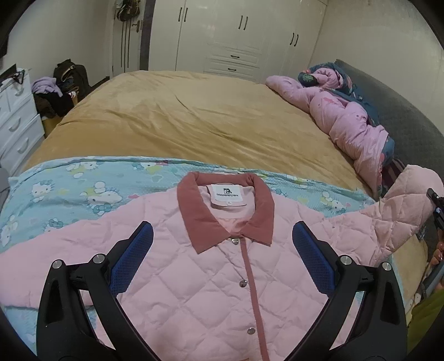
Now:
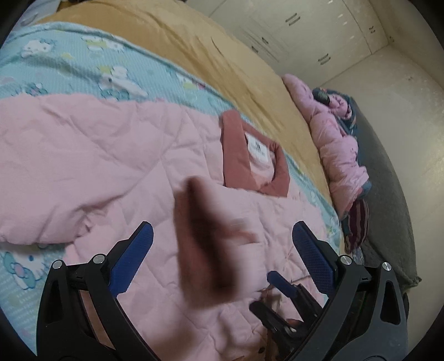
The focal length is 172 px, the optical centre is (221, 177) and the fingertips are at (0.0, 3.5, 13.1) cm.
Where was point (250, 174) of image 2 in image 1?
[218, 225]
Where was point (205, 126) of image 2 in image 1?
[161, 206]
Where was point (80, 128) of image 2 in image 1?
[85, 244]
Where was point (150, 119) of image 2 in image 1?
[121, 221]
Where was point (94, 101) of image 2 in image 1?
[86, 223]
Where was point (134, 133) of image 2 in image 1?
[114, 235]
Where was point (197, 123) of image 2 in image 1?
[154, 206]
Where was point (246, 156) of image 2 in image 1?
[207, 212]
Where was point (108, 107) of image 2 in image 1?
[95, 225]
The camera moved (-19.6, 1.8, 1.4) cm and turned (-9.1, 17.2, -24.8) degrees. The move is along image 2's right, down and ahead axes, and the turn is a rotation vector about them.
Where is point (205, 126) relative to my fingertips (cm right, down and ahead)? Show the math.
In image 1: (161, 206)
Lens distortion: small
Without the rotation = (161, 206) rotated by (9.1, -17.2, 24.8) degrees = (94, 137)
Shift in x = 94 − 205 = -111 px
Pixels from centre = 94 − 221 = -127 px
Depth = (focal length × move right − pixels from centre × move ahead) / shift = (172 × (-19.6) − (-127) × 1.4) / (-111) = (-3371.2 − (-177.8)) / (-111) = -3193.4 / (-111) = 28.8 cm
Right of the camera ≈ -2.8 cm
Down from the camera ≈ -8.8 cm
From the fingertips = (right, down, depth) − fingertips = (-2.8, -8.8, 28.8) − (0.0, 3.5, 13.1) = (-2.8, -12.3, 15.7) cm
Is that point where the fingertips would close? no
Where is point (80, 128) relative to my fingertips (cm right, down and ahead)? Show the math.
In image 1: (85, 244)
Lens distortion: too large to triangulate
Depth ≈ 13.7 cm
Right of the camera ≈ -15.9 cm
Down from the camera ≈ -5.5 cm
From the fingertips = (right, down, depth) − fingertips = (-15.9, -5.5, 13.7) − (0.0, 3.5, 13.1) = (-15.9, -9.0, 0.6) cm
Is that point where the fingertips would close? no
